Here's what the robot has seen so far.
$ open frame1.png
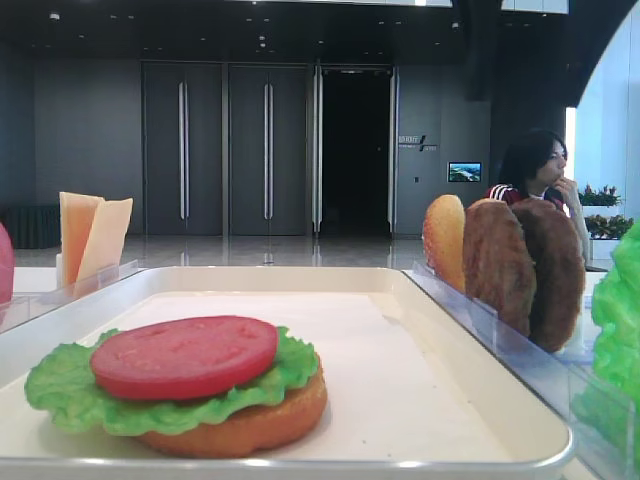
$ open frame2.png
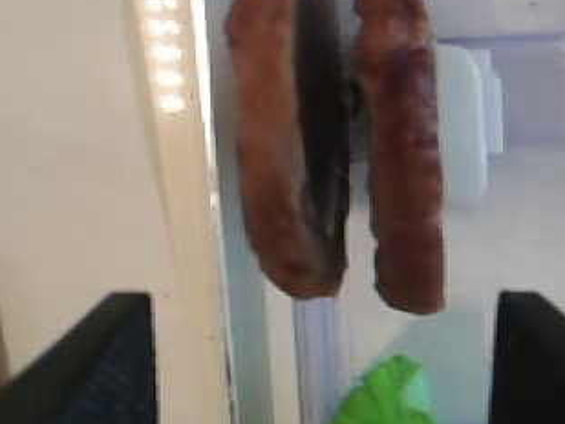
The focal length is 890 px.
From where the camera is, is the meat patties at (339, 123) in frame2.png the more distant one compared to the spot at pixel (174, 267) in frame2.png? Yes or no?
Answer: no
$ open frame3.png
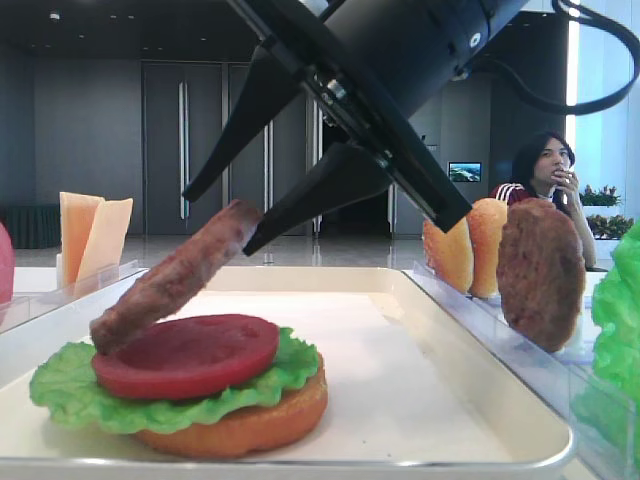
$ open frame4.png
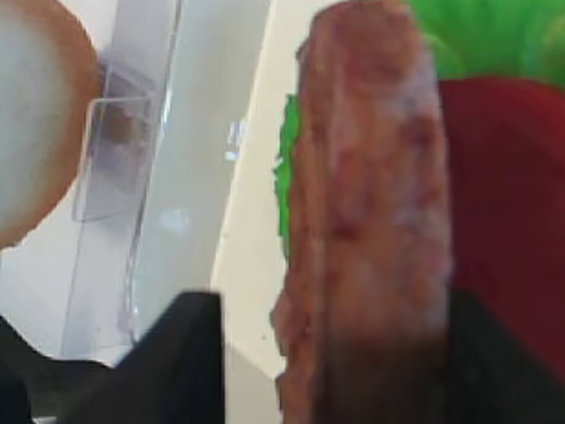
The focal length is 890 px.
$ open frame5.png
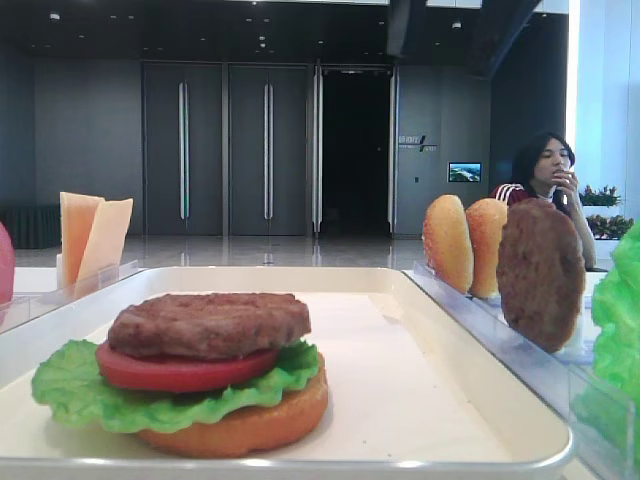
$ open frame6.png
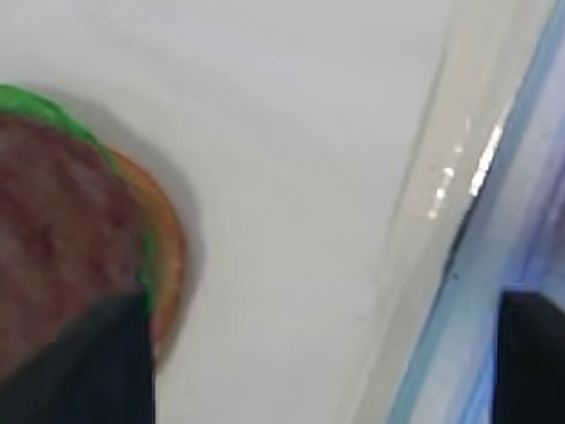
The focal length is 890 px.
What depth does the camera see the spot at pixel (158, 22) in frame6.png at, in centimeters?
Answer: Maybe 30.3 cm.
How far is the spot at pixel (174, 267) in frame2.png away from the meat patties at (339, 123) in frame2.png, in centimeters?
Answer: Looks like 9.9 cm.
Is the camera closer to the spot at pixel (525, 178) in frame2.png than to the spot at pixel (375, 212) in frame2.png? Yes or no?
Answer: no
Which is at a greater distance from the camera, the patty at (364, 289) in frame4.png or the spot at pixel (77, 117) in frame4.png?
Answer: The spot at pixel (77, 117) in frame4.png is farther.
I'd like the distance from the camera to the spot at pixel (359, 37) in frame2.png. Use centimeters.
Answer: That's 17.6 cm.
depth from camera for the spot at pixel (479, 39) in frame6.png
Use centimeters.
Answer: Around 28.3 cm.
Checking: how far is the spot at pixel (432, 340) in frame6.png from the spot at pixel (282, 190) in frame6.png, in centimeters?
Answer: roughly 7.1 cm
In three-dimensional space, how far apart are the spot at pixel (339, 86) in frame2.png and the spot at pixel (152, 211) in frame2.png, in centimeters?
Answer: roughly 9.4 cm
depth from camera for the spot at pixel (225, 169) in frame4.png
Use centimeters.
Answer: The depth is 25.9 cm.
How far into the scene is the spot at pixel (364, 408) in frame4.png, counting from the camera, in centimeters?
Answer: 11.4 cm from the camera.
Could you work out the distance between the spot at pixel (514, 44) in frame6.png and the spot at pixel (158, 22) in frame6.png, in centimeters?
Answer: roughly 11.9 cm
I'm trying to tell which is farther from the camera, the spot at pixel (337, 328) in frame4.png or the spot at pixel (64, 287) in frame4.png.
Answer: The spot at pixel (64, 287) in frame4.png is farther.
